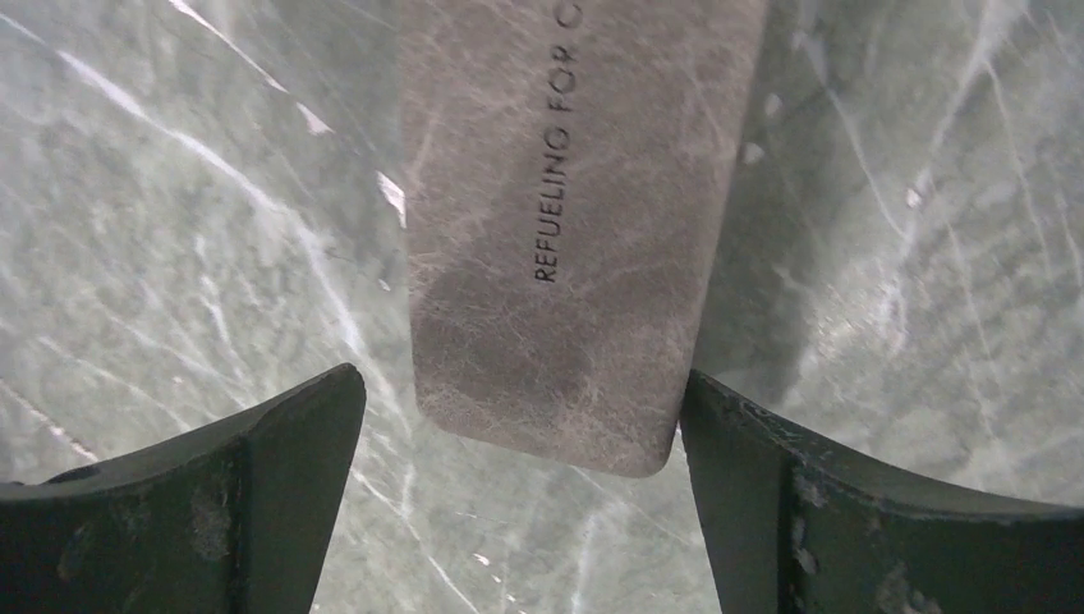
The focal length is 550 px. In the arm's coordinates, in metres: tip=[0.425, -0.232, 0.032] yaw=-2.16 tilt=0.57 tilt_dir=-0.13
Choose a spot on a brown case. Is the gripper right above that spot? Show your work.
Brown case: at (574, 96)
Where the gripper would land: (518, 375)
Gap right in the image ≈ 0.019 m
Gap up in the image ≈ 0.070 m
Image right, in the arm's axes = (cos(yaw), sin(yaw)) = (cos(-2.16), sin(-2.16)) = (-0.556, -0.831)
Image up, in the arm's axes = (-sin(yaw), cos(yaw)) = (0.831, -0.556)
Move = gap right × image right + gap up × image up = 0.019 × (-0.556, -0.831) + 0.070 × (0.831, -0.556) = (0.048, -0.055) m
New position = tip + move = (0.425, -0.232) + (0.048, -0.055) = (0.473, -0.287) m
Length of the move = √(0.048² + (-0.055)²) = 0.073 m
Lined up (within 0.02 m)? 0.073 ≥ 0.02, so no
